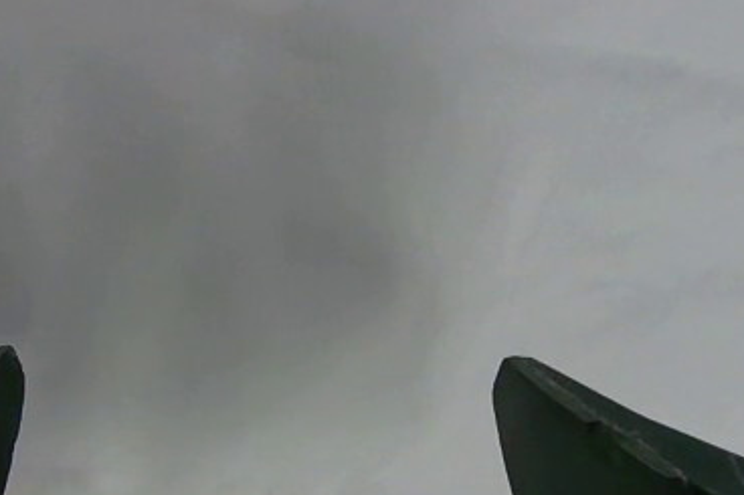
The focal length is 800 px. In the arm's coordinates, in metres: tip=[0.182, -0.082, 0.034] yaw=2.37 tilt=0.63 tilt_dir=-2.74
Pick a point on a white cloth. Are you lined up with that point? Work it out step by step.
White cloth: at (273, 108)
Spot straight below the gripper: (235, 331)
Error right in the image ≈ 0.008 m
Error up in the image ≈ 0.047 m
Image right, in the arm's axes = (cos(yaw), sin(yaw)) = (cos(2.37), sin(2.37)) = (-0.717, 0.697)
Image up, in the arm's axes = (-sin(yaw), cos(yaw)) = (-0.697, -0.717)
Move = error right × image right + error up × image up = 0.008 × (-0.717, 0.697) + 0.047 × (-0.697, -0.717) = (-0.038, -0.028) m
Target = tip + move = (0.182, -0.082) + (-0.038, -0.028) = (0.144, -0.110) m
Length of the move = √((-0.038)² + (-0.028)²) = 0.047 m
Lined up (within 0.02 m)? 0.047 ≥ 0.02, so no
